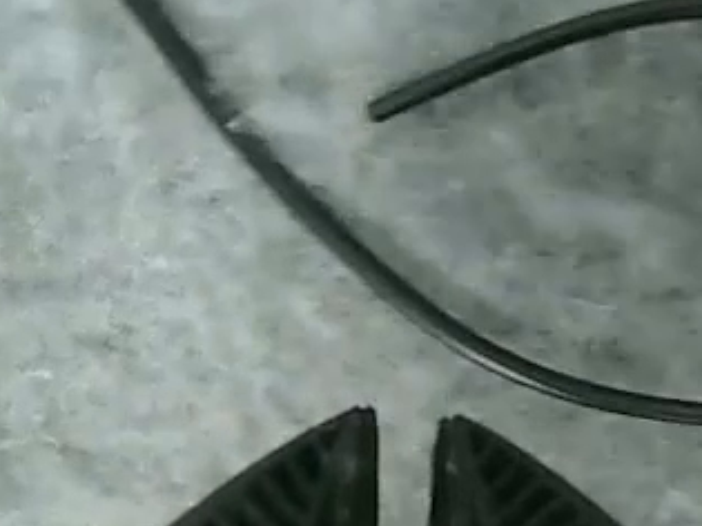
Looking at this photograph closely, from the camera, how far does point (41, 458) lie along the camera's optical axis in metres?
0.170

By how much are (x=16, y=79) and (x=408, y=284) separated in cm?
6.6

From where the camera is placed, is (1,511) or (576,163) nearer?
(576,163)

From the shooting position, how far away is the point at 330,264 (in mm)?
157

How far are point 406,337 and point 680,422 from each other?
4.5 centimetres

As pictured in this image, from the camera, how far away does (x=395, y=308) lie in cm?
15.7

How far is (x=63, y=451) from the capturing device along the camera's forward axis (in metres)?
0.170

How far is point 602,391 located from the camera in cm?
15.4

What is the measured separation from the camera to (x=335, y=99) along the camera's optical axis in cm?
15.2

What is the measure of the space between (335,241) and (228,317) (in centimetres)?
2.2

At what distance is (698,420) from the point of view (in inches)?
6.00

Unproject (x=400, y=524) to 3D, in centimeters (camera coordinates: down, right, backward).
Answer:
(4.3, 0.8, -16.5)

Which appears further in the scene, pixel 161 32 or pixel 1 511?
pixel 1 511

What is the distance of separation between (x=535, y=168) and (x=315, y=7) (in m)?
0.040

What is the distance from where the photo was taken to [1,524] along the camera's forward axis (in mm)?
174

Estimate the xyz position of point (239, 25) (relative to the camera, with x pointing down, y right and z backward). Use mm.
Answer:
(-35, -16, -151)
